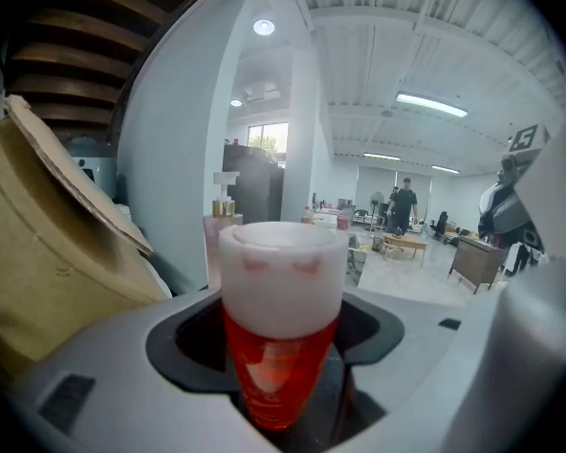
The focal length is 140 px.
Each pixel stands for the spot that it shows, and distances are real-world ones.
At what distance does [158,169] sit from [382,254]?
379.2 cm

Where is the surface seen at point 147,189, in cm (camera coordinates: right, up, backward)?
(-85.9, 22.4, -69.0)

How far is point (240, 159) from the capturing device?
728 mm

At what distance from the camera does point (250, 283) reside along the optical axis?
0.068 metres

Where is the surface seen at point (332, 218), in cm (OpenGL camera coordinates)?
(67.0, 10.7, -190.7)

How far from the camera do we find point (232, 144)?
70.1 centimetres

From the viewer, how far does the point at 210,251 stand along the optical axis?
23.2cm

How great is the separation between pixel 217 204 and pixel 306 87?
1.539m

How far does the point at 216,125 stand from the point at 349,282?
3.500ft

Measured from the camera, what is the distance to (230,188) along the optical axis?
2.476 feet

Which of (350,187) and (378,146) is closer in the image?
(378,146)

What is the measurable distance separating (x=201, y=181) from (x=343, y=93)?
3044 mm

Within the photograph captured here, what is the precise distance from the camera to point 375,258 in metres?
2.727

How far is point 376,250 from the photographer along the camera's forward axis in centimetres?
308.7

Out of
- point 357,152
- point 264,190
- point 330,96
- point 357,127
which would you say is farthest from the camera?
point 357,152

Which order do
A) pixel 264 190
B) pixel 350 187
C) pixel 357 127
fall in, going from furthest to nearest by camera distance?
1. pixel 350 187
2. pixel 357 127
3. pixel 264 190

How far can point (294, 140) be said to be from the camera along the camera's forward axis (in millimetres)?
1167

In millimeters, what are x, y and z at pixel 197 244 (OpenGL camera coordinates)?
(-367, -80, -564)

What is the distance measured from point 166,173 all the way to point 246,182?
43.7 cm

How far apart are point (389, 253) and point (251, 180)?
135.48 inches

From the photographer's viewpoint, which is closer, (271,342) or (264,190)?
(271,342)

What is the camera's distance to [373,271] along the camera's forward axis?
2.216 m

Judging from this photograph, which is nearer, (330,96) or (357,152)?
(330,96)
